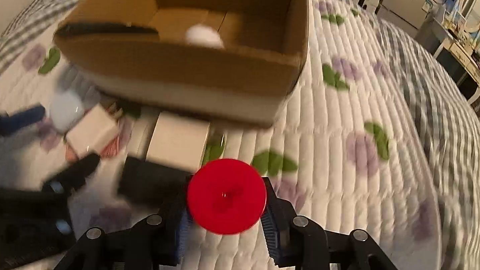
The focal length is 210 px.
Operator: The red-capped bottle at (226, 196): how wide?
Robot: 0.035 meters.
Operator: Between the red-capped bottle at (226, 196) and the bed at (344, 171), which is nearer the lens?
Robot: The red-capped bottle.
